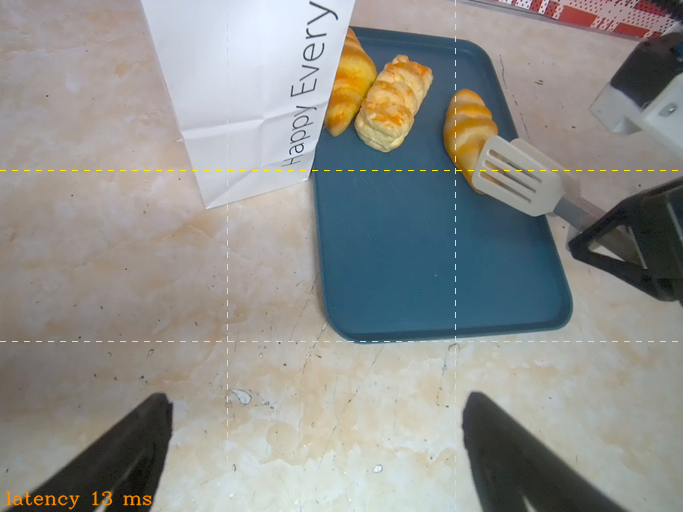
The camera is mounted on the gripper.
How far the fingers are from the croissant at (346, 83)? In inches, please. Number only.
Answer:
12.5
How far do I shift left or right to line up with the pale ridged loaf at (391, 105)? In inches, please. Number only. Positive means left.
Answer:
-3.3
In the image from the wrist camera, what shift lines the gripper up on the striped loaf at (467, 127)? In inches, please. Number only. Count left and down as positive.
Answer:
(-6.9, -1.6)
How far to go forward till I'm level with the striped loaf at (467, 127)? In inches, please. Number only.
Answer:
11.6
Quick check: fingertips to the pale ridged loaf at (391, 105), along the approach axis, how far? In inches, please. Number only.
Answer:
11.2
